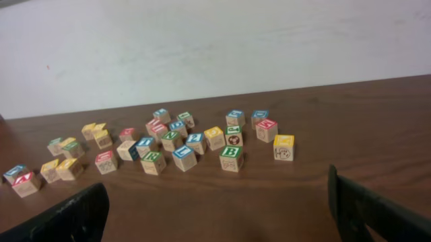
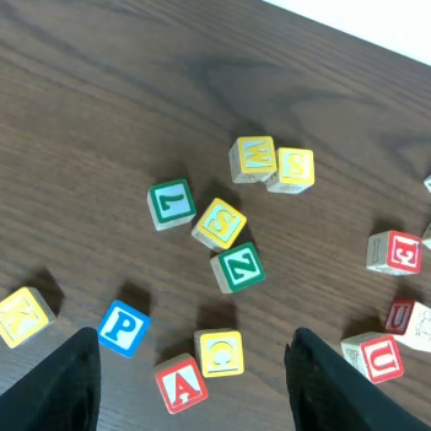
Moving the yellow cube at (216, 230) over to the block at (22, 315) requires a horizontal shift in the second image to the left.
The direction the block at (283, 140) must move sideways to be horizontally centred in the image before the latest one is left.
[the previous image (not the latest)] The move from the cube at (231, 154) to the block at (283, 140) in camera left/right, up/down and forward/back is 8.6 centimetres right, 2.1 centimetres up and 0.3 centimetres forward.
